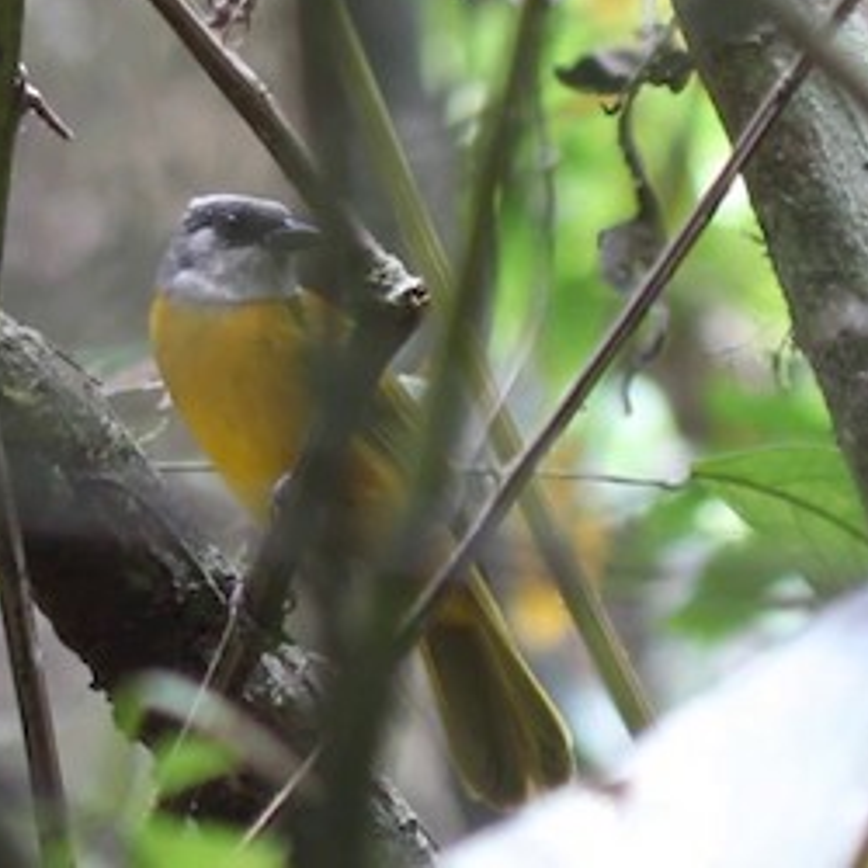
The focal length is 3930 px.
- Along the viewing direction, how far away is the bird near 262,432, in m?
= 1.008
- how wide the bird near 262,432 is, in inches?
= 1.9
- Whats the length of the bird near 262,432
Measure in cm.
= 17.4
